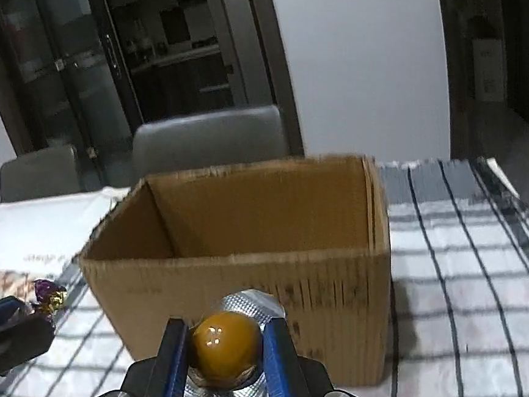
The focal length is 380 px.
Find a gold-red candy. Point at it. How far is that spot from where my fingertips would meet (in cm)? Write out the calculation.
Where the fingertips would meet: pixel (228, 331), depth ≈ 12.9 cm
Gold-red candy: pixel (225, 342), depth ≈ 11.5 cm
Forward = object depth - fingertip depth = 11.5 - 12.9 = -1.4 cm
Right of the fingertips ≈ -0.1 cm
Down from the fingertips ≈ 0.0 cm
Distance = √(forward² + right² + down²) = √((-1.4)² + (-0.1)² + 0.0²) = 1.4 cm
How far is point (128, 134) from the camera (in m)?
1.776
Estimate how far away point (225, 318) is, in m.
0.121
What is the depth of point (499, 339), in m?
0.275
